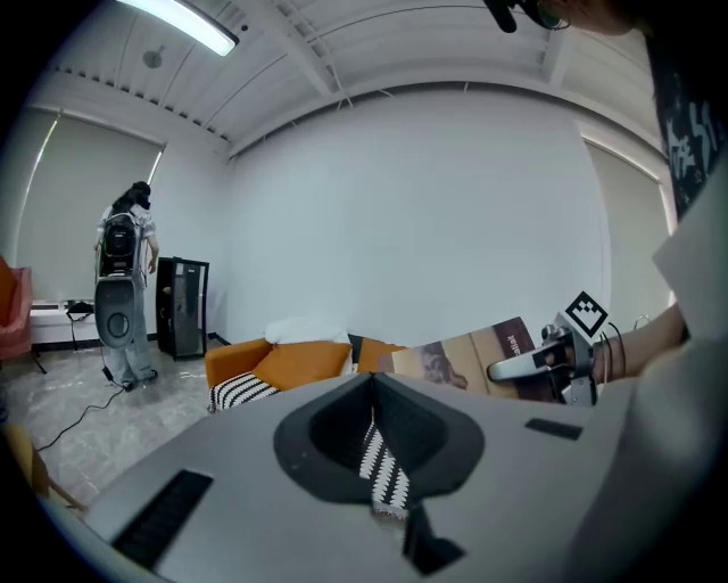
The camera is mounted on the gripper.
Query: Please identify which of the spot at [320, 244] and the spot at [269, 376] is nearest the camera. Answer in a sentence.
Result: Looking at the spot at [320, 244] and the spot at [269, 376], what sits nearer the lens is the spot at [269, 376].
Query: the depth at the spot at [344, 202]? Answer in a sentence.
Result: From the viewpoint of this photo, the spot at [344, 202] is 1.173 m away.
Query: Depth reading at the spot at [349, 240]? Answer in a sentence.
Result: The spot at [349, 240] appears at a camera distance of 1.151 m.
